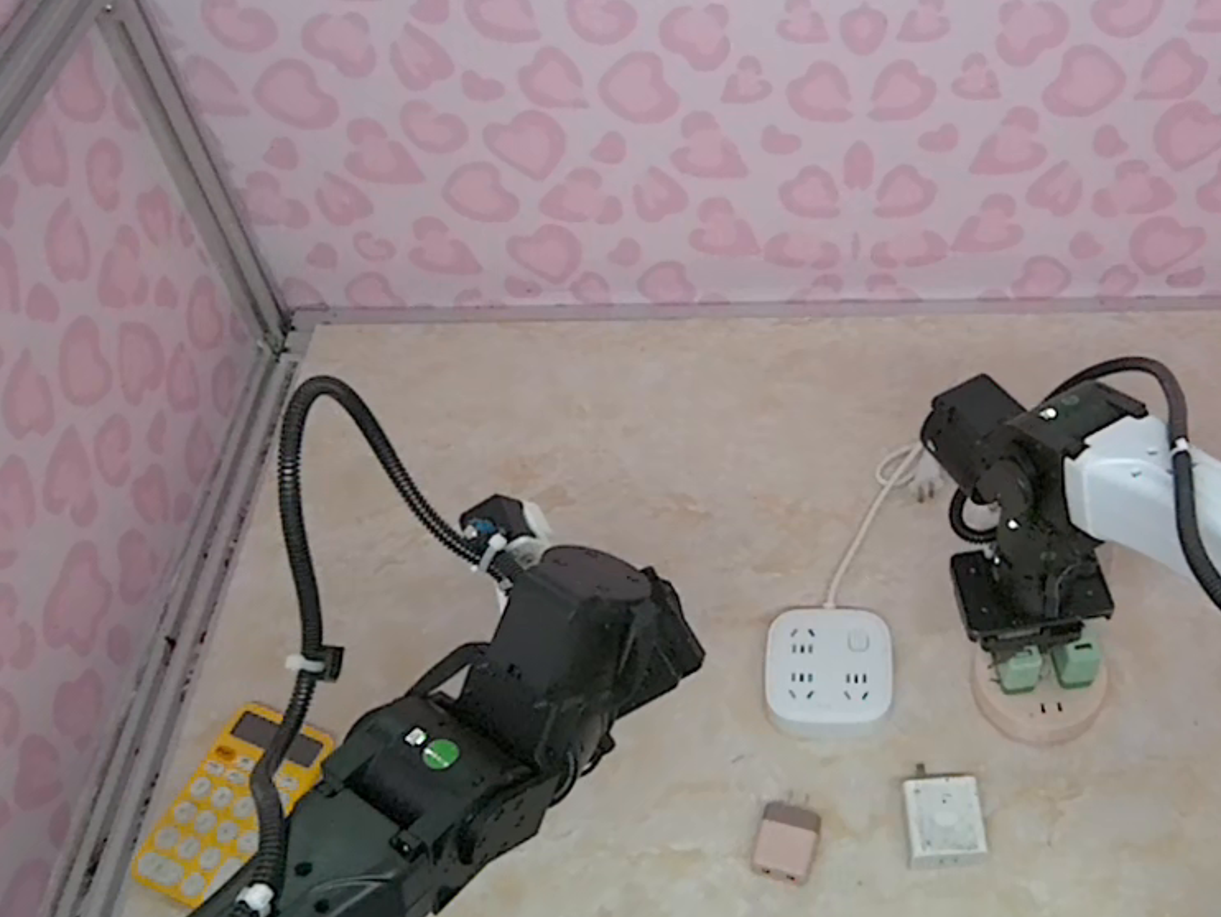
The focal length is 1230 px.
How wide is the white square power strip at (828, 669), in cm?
10.2
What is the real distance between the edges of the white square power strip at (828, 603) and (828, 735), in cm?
10.4
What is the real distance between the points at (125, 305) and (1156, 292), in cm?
96.2
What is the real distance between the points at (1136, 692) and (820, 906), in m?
0.296
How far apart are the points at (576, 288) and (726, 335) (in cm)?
16.4
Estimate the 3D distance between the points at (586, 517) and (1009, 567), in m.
0.429
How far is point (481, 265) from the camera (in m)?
1.225
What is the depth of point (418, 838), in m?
0.515
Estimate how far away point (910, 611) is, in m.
1.010
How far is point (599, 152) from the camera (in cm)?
112.4
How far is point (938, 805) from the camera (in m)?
0.881
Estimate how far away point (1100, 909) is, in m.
0.863
